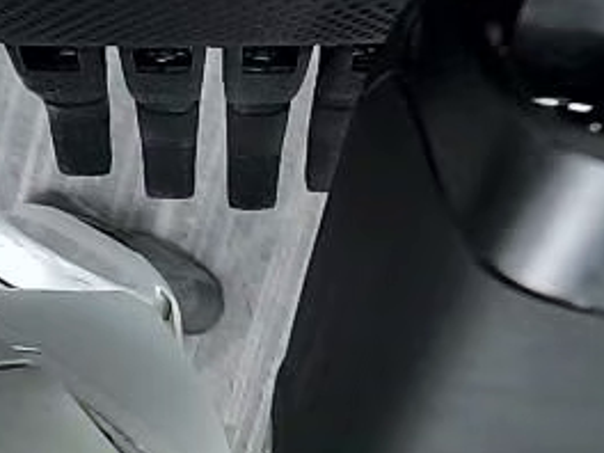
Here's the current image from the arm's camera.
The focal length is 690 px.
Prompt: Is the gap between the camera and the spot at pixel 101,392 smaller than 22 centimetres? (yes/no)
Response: yes

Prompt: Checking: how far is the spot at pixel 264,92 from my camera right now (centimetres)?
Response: 13.4

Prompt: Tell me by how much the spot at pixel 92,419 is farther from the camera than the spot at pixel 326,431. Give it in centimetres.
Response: 2.8

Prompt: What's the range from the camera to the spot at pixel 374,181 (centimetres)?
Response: 6.8

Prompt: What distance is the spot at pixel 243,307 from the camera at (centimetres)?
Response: 67.3

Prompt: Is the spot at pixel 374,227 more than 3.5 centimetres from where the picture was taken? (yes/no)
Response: yes

